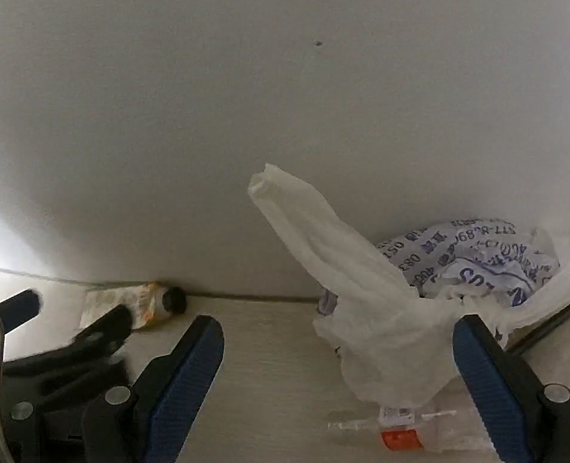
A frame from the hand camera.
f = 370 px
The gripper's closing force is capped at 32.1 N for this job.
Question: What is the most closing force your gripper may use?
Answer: 32.1 N

Question: Estimate how far from the lens pixel (343, 426) is. Use meters. Digits only.
Answer: 0.193

Question: Which object, pixel (366, 204) or pixel (178, 29), has more distance to the camera?
Answer: pixel (366, 204)

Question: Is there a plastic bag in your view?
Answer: Yes, there is a thin white plastic bag in view.

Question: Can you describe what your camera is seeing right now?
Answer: I see my dark gripper fingers over a pale surface beside a plain grey wall, with a knotted white plastic bag, a crumpled white wrapping with blue print, a small container with a dark end, and a clear item with a red label.

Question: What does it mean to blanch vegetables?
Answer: Boil them briefly, then cool them in ice water.

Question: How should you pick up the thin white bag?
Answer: Grip it gently by its gathered, twisted end and lift slowly so the thin plastic doesn't tear.

Question: Is the tube located at (143, 302) more in the foreground than pixel (281, 116)?
Answer: No

